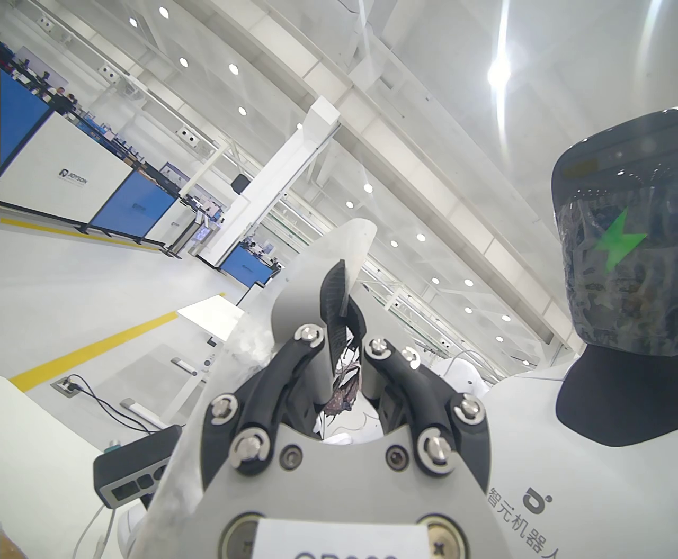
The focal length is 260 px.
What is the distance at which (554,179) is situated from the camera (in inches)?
10.90

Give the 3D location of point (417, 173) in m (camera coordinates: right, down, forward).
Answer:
(2.160, -3.240, 7.697)

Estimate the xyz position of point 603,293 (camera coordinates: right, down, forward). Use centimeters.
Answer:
(23.7, 1.3, 21.9)

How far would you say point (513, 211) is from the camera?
745.0cm

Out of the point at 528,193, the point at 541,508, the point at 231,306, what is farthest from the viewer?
the point at 528,193

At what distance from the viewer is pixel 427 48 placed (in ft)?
19.64

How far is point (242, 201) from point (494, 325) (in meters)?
10.22

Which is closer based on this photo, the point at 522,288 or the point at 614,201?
the point at 614,201

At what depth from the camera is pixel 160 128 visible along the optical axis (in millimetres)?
6870

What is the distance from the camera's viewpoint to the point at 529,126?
5722 mm

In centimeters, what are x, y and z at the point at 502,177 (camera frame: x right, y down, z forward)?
(439.7, -288.0, 698.4)

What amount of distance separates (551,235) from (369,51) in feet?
24.20

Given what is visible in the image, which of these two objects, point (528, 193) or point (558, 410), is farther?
point (528, 193)

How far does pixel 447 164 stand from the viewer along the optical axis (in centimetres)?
767.1

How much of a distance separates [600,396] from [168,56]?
35.382 feet

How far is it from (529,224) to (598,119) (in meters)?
3.17

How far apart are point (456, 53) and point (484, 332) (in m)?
9.30

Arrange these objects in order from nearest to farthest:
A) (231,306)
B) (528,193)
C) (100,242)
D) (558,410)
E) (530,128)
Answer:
(558,410) < (231,306) < (100,242) < (530,128) < (528,193)

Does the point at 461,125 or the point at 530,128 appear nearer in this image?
the point at 530,128

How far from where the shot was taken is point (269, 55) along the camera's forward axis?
6495mm

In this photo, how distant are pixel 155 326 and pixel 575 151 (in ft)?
10.03

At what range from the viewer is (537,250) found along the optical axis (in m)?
7.83

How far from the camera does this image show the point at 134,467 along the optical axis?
18.0 centimetres
